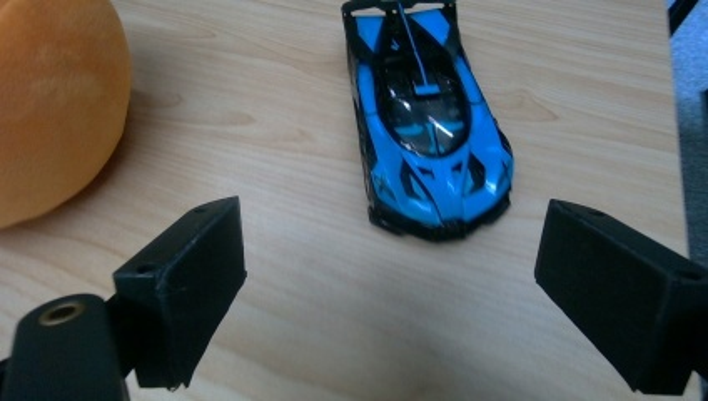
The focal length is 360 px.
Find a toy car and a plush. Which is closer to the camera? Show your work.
Toy car: pixel (433, 144), depth ≈ 16.7 cm
Plush: pixel (65, 54), depth ≈ 13.9 cm
Depths: 13.9 < 16.7
Closer: plush
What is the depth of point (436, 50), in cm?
19.5
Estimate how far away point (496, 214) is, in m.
0.16
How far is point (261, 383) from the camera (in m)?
0.14
